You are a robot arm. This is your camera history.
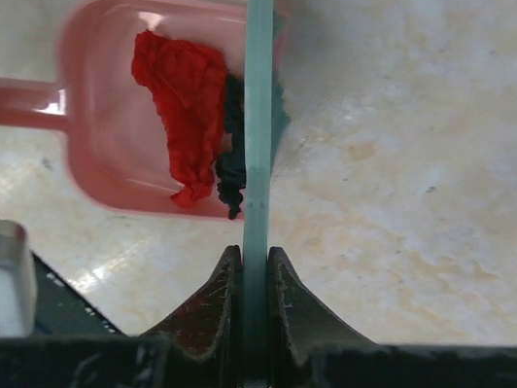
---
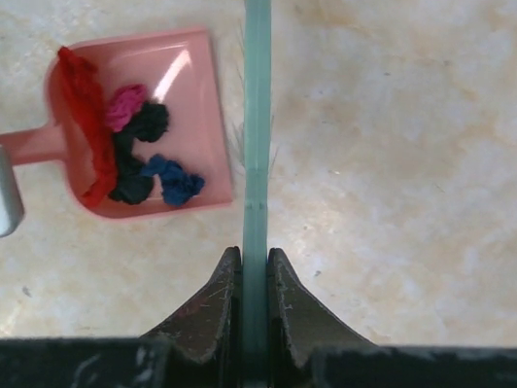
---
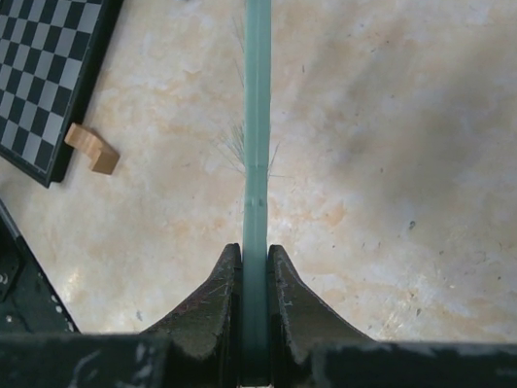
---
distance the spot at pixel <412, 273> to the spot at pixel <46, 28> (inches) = 22.1
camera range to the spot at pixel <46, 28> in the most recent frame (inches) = 22.6
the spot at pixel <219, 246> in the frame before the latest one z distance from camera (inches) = 15.0
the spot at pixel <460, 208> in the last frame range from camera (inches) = 10.4
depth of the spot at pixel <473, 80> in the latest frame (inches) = 10.6
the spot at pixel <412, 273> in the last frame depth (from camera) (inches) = 10.8
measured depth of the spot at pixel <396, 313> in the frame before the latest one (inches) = 15.0
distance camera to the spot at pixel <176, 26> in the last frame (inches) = 17.8
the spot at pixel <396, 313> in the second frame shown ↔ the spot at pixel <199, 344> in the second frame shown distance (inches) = 13.8
